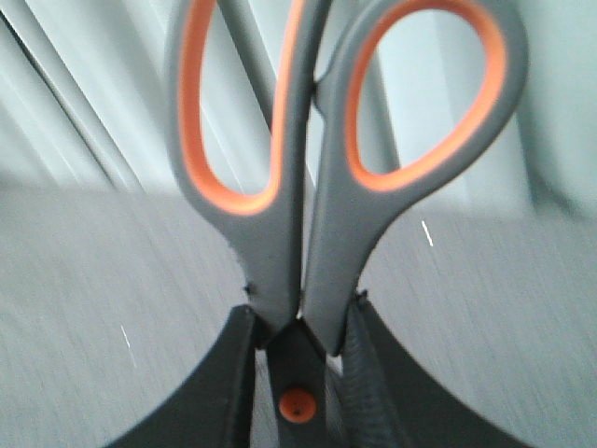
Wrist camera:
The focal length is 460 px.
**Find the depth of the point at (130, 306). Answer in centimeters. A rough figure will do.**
The depth is 52 centimeters.

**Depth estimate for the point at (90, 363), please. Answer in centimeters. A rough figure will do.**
It's roughly 46 centimeters from the lens.

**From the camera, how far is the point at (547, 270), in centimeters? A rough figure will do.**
Close to 41 centimeters.

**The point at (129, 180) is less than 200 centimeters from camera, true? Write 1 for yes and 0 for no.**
1

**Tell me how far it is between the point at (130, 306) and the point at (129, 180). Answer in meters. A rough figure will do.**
I'd say 0.27 meters.

